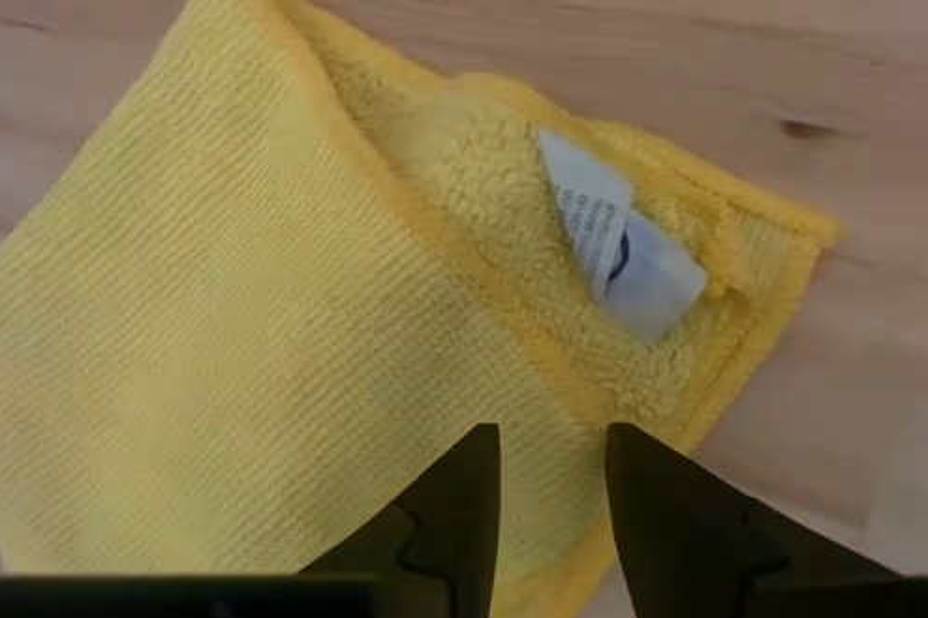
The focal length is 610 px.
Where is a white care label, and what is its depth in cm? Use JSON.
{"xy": [618, 239], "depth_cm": 11.1}
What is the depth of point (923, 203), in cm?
11.4
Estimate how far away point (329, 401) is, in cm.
12.0
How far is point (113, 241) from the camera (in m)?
0.134
